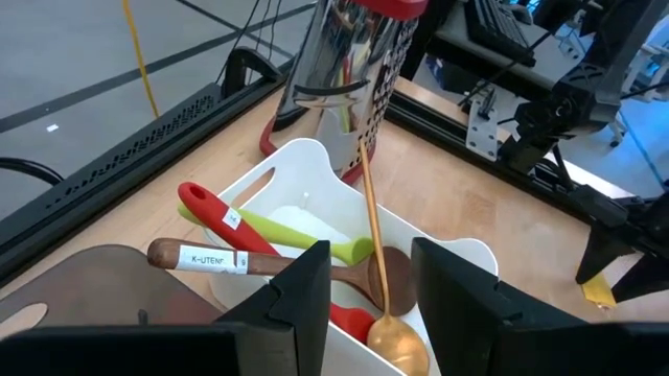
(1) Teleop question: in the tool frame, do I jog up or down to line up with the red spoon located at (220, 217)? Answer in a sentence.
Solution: In the end effector's frame, pointing straight at the red spoon located at (220, 217) requires the gripper to move down.
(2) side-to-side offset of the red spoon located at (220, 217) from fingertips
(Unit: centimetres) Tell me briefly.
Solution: Just about 7.4 cm to the left.
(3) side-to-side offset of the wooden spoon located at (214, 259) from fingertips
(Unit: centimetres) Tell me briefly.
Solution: Just about 7.1 cm to the left.
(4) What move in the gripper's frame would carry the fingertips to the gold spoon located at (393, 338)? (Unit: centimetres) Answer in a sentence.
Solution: In the end effector's own frame, reaching the gold spoon located at (393, 338) takes a move of 3.1 cm to the right, 13.1 cm down and 9.9 cm forward.
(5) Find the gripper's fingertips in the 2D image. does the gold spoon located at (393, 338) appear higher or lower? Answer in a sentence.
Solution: The gold spoon located at (393, 338) is lower in the 2D image.
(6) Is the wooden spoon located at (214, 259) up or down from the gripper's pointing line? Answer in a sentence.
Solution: It's down.
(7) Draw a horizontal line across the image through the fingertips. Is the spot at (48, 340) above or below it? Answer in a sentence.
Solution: In the image, the spot at (48, 340) is below the fingertips.
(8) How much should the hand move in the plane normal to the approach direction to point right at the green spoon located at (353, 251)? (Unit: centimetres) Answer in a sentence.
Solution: Shift 0.3 cm to the right and 8.4 cm down.
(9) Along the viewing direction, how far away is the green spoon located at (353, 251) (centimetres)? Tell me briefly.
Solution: Roughly 27.6 cm from the viewpoint.
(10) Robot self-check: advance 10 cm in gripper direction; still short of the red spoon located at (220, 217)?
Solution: No.
